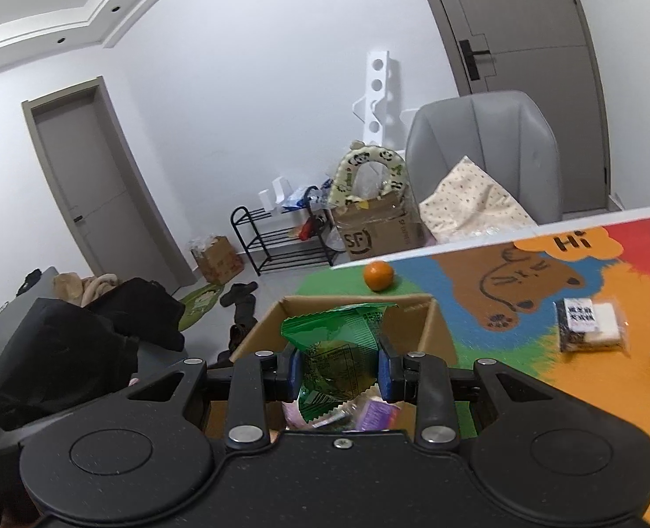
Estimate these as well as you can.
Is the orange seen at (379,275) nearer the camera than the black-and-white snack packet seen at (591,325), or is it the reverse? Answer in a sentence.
Checking the orange seen at (379,275) against the black-and-white snack packet seen at (591,325), the one with less depth is the black-and-white snack packet.
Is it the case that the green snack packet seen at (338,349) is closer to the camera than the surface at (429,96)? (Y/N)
Y
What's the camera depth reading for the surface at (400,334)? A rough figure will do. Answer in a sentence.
The surface at (400,334) is at a depth of 27 cm.
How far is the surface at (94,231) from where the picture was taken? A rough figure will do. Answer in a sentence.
By my estimate, the surface at (94,231) is 203 cm from the camera.
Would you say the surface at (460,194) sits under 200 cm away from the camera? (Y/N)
Y
